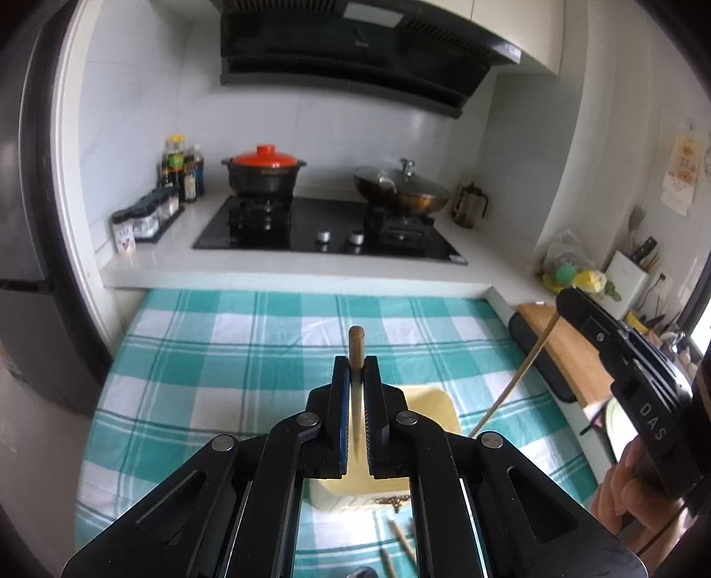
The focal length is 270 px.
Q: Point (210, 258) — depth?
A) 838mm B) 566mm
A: B)
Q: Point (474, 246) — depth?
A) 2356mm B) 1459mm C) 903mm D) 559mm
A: C)
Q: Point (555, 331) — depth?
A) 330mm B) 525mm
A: B)
